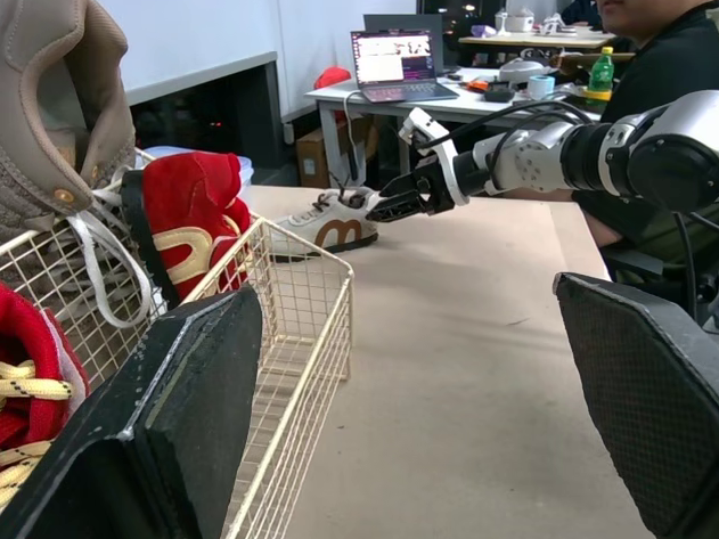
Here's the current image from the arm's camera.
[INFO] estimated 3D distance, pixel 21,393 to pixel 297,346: 26.3 cm
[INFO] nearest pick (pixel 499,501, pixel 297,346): pixel 499,501
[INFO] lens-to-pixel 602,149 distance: 35.5 cm
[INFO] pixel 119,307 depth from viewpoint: 28.0 cm
